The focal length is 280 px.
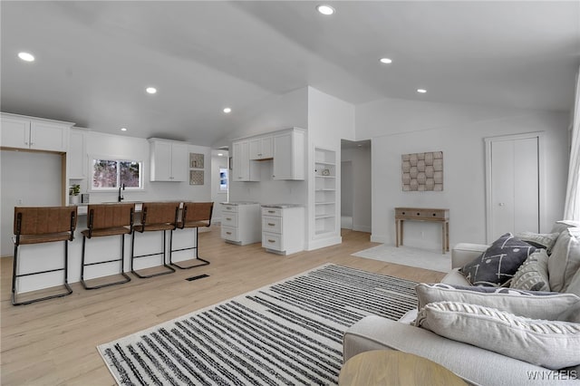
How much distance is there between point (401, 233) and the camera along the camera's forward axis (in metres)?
5.81

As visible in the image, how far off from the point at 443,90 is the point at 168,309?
15.4 feet

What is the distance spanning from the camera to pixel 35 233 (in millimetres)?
2928

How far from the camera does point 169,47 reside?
405 cm

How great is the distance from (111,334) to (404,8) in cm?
357

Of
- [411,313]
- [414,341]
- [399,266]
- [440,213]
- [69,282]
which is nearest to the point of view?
[414,341]

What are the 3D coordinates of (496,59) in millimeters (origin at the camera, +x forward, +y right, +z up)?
(2760, 2030, 1316)

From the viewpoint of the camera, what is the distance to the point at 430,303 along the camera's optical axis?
1149 mm

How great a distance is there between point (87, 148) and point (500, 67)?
24.0 feet

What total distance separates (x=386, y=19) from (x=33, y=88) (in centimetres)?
531

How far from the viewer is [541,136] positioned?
14.3 feet

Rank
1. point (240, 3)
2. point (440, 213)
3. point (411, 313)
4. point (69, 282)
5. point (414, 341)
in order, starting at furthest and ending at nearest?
1. point (440, 213)
2. point (69, 282)
3. point (240, 3)
4. point (411, 313)
5. point (414, 341)

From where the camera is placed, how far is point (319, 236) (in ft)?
18.7

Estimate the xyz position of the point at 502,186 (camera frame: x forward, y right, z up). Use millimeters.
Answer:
(4711, 3572, 114)

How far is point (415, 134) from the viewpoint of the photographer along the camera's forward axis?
567cm

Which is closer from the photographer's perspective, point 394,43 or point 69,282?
point 394,43

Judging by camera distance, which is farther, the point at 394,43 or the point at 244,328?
the point at 394,43

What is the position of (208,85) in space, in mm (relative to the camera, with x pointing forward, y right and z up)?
(5348, -1548, 2049)

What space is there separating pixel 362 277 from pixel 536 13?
3063 mm

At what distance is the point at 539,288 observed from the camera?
1439 millimetres

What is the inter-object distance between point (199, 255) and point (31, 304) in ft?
7.63

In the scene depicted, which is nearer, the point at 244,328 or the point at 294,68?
the point at 244,328

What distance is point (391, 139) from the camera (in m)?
6.02
